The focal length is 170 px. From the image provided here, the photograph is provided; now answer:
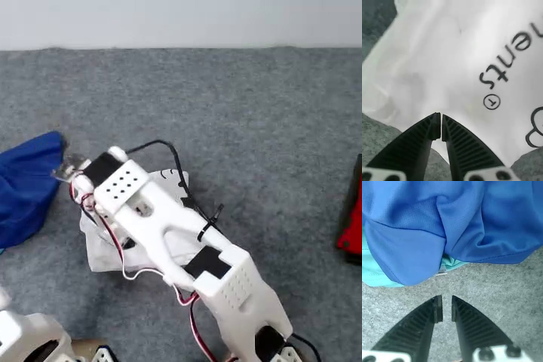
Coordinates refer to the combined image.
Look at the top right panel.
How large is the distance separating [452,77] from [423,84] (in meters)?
0.028

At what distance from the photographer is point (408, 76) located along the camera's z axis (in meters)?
0.152

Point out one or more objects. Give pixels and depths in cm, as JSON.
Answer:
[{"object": "white shirt", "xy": [441, 57], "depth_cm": 14.1}]

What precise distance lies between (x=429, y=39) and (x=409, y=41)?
1.5 cm

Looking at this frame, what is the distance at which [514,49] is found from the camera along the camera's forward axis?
0.135 m

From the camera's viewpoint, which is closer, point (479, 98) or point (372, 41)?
point (372, 41)

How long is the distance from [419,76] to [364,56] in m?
0.047

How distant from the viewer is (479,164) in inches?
3.25

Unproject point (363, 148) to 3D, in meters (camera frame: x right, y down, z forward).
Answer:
(-0.108, 0.071, 0.207)

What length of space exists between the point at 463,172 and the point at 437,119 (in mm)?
50

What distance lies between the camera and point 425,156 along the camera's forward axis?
0.321ft

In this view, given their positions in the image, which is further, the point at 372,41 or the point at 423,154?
the point at 372,41

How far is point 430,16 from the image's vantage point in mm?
123

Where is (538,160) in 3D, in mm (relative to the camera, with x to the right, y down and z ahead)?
(106, 86, 210)

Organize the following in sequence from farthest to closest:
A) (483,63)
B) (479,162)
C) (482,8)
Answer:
(483,63) > (482,8) > (479,162)

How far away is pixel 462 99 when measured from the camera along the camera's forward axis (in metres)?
0.162

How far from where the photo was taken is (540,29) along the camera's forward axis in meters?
0.126

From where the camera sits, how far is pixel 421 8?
0.391 ft
